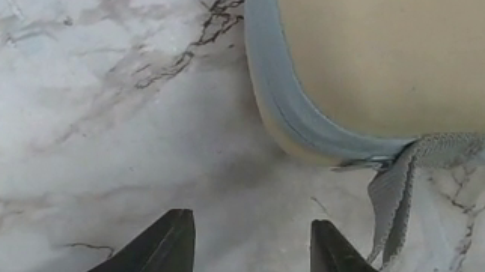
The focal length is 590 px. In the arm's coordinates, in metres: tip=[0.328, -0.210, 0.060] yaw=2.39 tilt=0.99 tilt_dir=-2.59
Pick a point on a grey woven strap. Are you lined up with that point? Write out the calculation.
Grey woven strap: pixel (434, 151)
Where the gripper would land, going straight down: (200, 228)
Error right in the picture: about 0.055 m
Error up in the picture: about 0.024 m
Picture right, in the arm's axes = (cos(yaw), sin(yaw)) = (cos(2.39), sin(2.39)) = (-0.731, 0.683)
Picture up, in the arm's axes = (-sin(yaw), cos(yaw)) = (-0.683, -0.731)
Move = error right * picture right + error up * picture up = 0.055 * (-0.731, 0.683) + 0.024 * (-0.683, -0.731) = (-0.057, 0.020) m
New position = tip + move = (0.328, -0.210) + (-0.057, 0.020) = (0.271, -0.190) m
Distance to move = sqrt((-0.057)^2 + 0.020^2) = 0.060 m
Lined up (within 0.02 m)? 0.060 >= 0.02, so no
